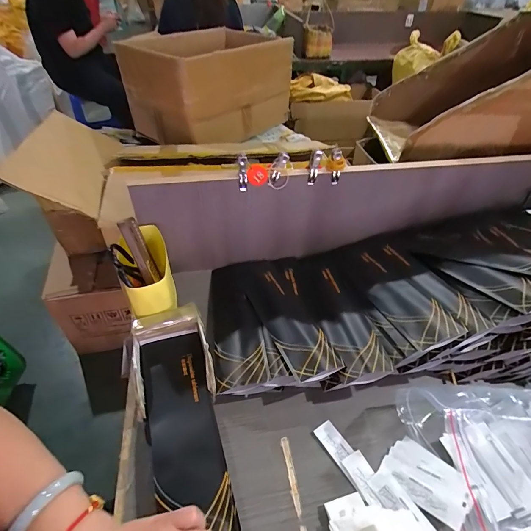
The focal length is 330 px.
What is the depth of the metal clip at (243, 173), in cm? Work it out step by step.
Edges: (242, 154), (242, 192)
Physical size ≈ 6.3 cm
Size in pixels = 192 - 154 = 38 px
Distance = focal length × physical size / size in pixels = 330 × 6.3 / 38 = 54.7 cm
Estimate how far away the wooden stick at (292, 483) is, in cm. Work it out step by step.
Edges: (283, 436), (300, 519)
Physical size ≈ 10.5 cm
Size in pixels = √((300 - 283)² + (519 - 436)²) = 85 px
Distance = focal length × physical size / size in pixels = 330 × 10.5 / 85 = 40.8 cm
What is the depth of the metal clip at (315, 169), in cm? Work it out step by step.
Edges: (318, 149), (308, 185)
Physical size ≈ 6.3 cm
Size in pixels = √((318 - 308)² + (185 - 149)²) = 37 px
Distance = focal length × physical size / size in pixels = 330 × 6.3 / 37 = 56.2 cm
